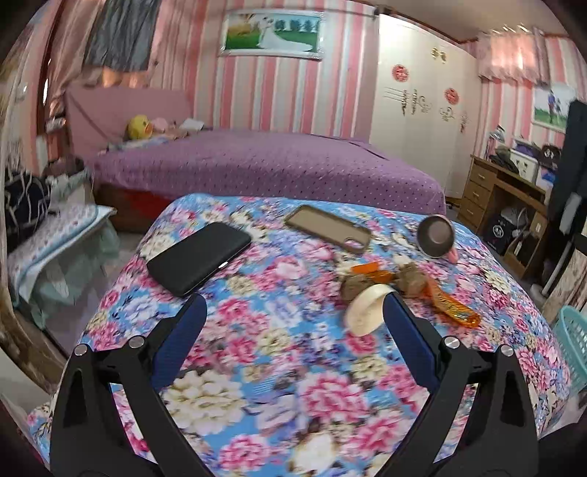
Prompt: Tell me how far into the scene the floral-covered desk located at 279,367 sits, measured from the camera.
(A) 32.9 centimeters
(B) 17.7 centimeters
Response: B

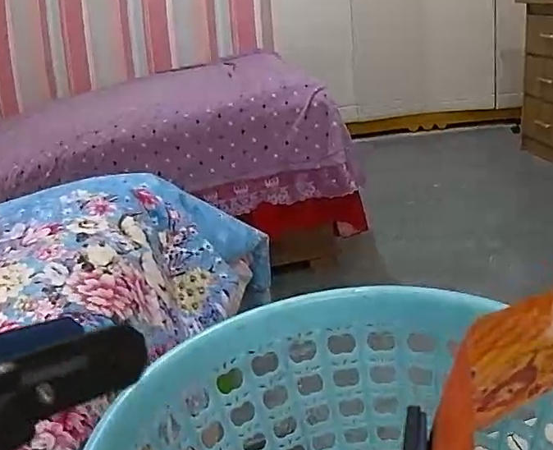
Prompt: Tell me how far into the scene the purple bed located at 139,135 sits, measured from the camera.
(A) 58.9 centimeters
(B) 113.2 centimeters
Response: B

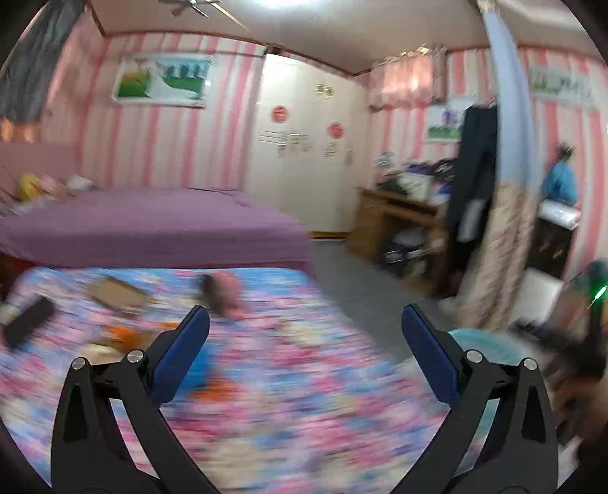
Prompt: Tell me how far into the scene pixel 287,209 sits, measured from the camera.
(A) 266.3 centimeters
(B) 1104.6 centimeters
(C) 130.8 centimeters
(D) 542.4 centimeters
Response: A

